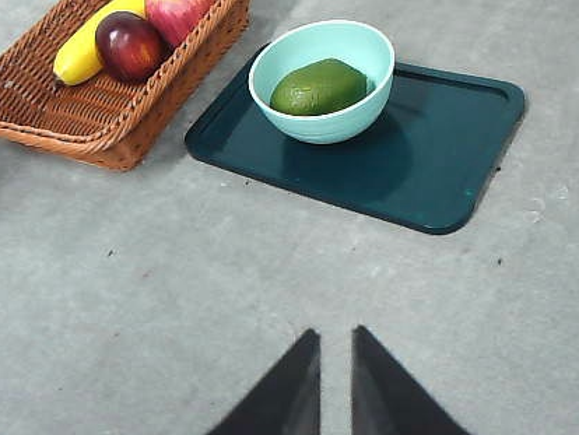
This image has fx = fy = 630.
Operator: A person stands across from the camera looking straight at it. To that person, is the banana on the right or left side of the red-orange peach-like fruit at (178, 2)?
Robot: Right
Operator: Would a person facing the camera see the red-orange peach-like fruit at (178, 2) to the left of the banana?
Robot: Yes
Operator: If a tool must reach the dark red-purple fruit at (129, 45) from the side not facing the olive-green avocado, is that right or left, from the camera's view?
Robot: Left
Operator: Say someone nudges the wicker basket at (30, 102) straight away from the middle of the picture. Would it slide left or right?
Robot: Left
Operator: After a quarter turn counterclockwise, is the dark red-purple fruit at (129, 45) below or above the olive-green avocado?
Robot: Below
